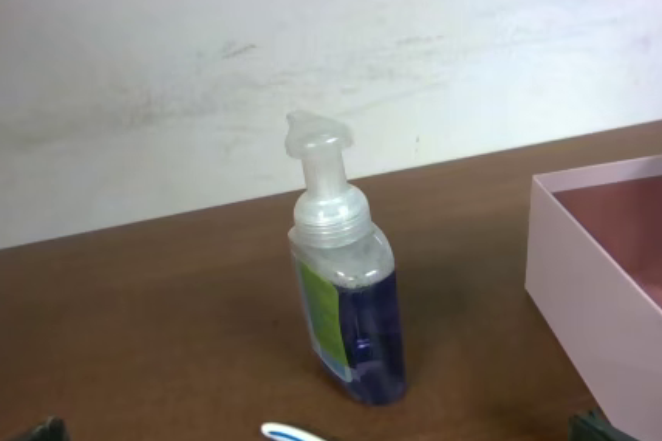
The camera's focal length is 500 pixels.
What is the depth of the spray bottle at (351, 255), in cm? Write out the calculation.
Real size ≈ 5.4 cm
Endpoints: (294, 266), (390, 248)
Size in pixels = √((390 - 294)² + (266 - 248)²) = 98 px
Depth = focal length × real size / size in pixels = 500 × 5.4 / 98 = 27.6 cm
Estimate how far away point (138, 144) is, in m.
0.58
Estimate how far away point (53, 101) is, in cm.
55.2
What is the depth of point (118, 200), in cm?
61.9
